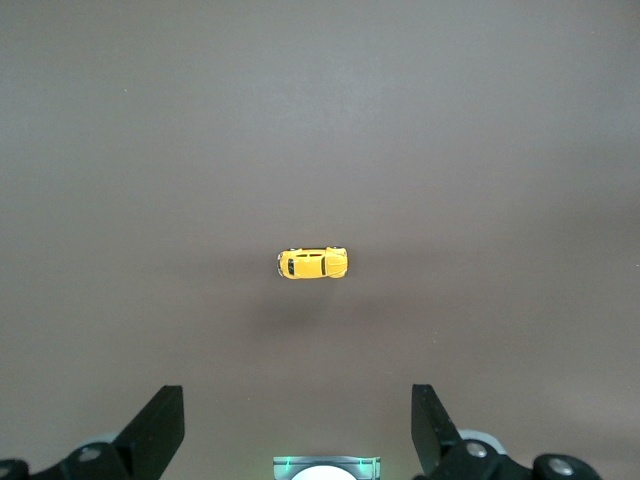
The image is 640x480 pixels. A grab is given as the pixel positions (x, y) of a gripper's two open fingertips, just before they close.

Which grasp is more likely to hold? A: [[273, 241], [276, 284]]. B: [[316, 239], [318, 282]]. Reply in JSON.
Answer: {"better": "B", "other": "slips"}

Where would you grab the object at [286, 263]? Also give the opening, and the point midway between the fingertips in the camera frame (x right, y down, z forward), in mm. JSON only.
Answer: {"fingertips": [[303, 285], [322, 235]], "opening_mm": 87, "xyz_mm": [-17, 27, 616]}

